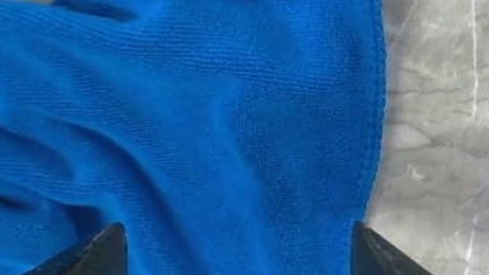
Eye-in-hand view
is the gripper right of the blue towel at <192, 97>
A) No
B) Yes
B) Yes
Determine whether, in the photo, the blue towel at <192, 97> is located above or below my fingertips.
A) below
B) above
B) above
